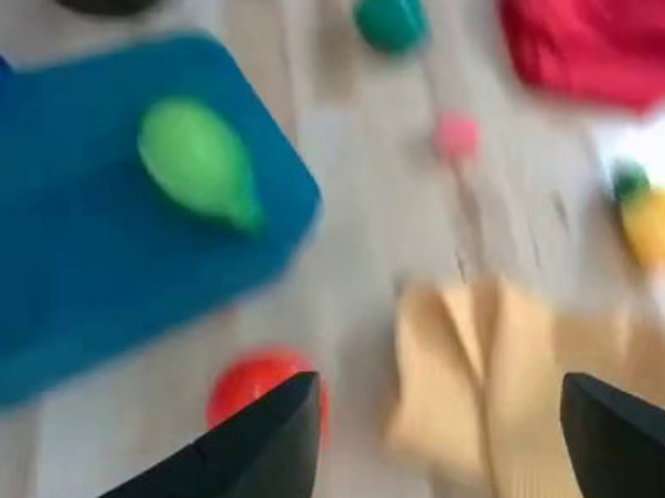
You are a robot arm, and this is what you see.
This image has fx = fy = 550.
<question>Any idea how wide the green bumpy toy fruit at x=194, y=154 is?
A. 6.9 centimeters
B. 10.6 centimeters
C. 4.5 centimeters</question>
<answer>C.</answer>
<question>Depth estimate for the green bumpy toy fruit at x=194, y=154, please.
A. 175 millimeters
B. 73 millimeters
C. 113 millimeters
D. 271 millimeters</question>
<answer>D.</answer>
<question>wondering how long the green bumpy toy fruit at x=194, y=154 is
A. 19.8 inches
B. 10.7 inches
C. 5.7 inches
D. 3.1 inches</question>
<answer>D.</answer>
